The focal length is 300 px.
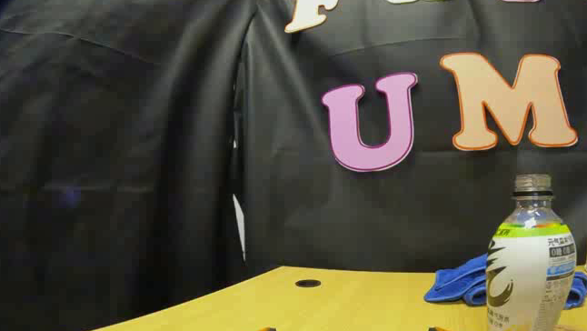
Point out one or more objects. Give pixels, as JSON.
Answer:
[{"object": "clear water bottle", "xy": [532, 274]}]

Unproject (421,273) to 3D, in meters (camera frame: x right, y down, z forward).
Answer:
(0.307, 0.299, 0.616)

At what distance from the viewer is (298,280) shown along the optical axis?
650 mm

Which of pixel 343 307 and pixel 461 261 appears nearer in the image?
pixel 343 307

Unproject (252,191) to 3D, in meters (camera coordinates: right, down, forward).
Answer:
(-0.126, 0.085, 0.871)

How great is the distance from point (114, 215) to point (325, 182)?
589 millimetres

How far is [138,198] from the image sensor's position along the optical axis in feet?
2.287

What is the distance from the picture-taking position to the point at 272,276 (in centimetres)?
69.6

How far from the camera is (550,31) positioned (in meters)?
0.568

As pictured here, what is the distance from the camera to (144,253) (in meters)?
0.673

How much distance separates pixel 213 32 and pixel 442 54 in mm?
780

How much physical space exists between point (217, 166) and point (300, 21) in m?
0.685

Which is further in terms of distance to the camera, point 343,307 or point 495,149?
point 495,149

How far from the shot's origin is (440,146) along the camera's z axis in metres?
0.692

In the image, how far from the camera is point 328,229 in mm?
786

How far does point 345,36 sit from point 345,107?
0.308 metres

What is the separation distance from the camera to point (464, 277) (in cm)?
38.8
